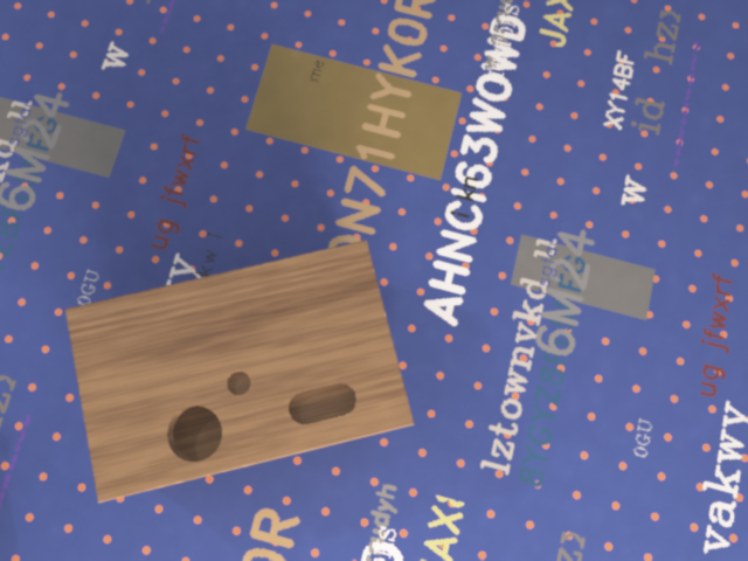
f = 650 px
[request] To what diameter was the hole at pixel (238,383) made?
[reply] 1.0 cm
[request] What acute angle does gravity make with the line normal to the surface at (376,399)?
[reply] 0°
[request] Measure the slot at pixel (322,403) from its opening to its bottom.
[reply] 0.5 cm
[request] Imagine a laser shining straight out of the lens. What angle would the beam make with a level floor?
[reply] 78°
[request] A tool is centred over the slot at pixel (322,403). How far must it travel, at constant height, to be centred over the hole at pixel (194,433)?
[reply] 5.3 cm
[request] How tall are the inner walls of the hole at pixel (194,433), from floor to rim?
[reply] 1.2 cm
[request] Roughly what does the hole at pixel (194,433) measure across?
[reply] 2.2 cm
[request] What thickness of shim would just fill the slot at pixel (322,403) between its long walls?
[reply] 1.3 cm
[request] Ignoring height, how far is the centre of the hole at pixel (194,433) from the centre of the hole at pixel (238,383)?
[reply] 2.6 cm
